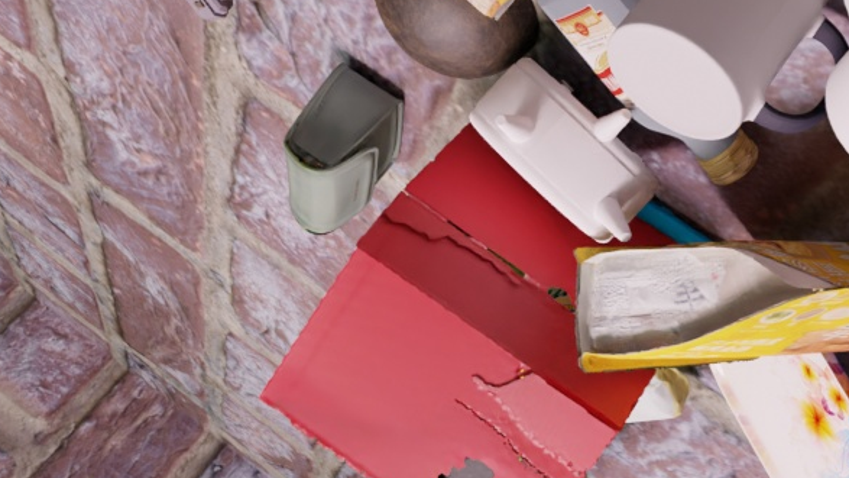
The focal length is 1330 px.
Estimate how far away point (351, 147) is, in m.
1.061
